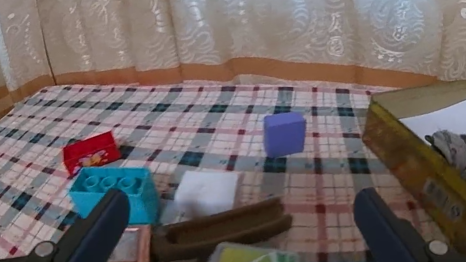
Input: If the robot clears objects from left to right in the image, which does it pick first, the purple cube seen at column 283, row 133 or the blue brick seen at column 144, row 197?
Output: The blue brick.
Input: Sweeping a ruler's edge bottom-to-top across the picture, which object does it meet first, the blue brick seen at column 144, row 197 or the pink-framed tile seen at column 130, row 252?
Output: The pink-framed tile.
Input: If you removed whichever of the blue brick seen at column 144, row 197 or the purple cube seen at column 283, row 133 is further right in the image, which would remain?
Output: The blue brick.
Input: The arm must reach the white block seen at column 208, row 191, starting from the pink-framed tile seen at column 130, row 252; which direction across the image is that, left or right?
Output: Right.
